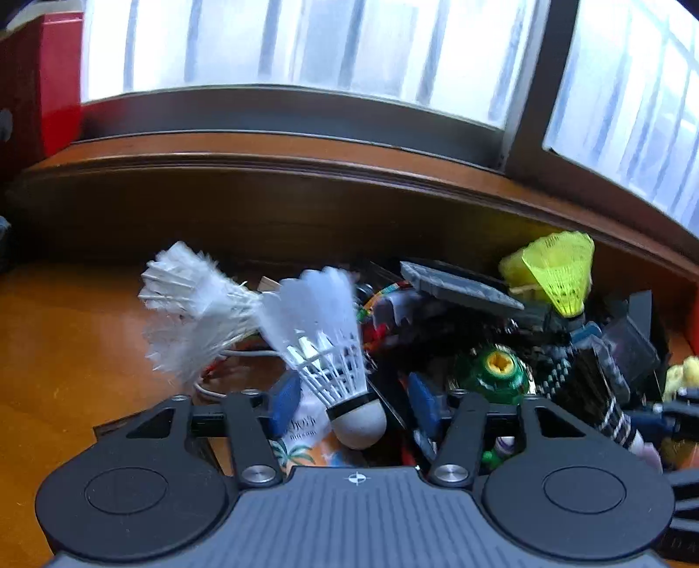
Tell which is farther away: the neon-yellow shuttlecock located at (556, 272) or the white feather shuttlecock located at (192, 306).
the neon-yellow shuttlecock
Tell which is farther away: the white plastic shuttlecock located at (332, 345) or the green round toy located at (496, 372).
the green round toy
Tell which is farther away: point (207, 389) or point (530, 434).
point (207, 389)
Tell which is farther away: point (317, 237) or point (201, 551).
point (317, 237)
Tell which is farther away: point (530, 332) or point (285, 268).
point (285, 268)
